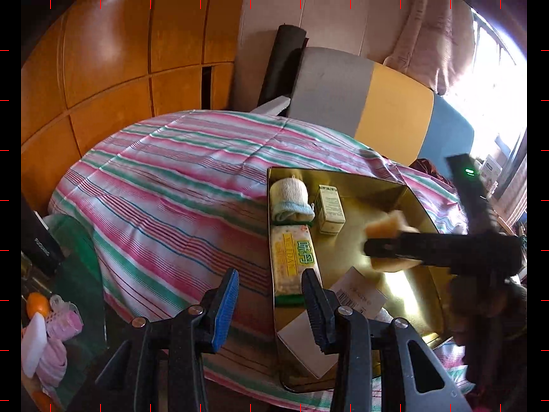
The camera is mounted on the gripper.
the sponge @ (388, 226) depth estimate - 188 mm.
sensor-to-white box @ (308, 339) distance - 124 mm.
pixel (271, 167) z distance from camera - 275 mm.
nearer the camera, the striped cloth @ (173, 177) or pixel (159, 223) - Pixel (159, 223).
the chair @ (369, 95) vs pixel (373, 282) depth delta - 507 mm.
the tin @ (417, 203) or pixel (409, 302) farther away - The tin @ (417, 203).
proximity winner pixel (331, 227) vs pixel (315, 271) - Pixel (315, 271).
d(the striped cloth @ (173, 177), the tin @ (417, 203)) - 443 mm.
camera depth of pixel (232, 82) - 1089 mm.
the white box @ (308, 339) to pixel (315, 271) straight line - 86 mm.
